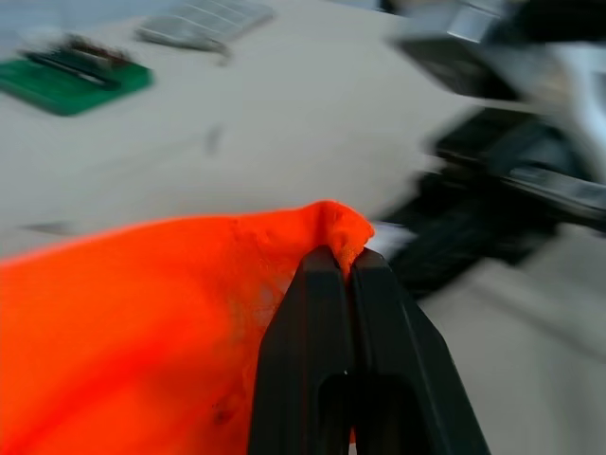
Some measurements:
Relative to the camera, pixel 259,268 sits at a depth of 11.9 centimeters.
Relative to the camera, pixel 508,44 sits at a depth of 11.3 centimeters.
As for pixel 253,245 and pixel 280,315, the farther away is pixel 253,245.
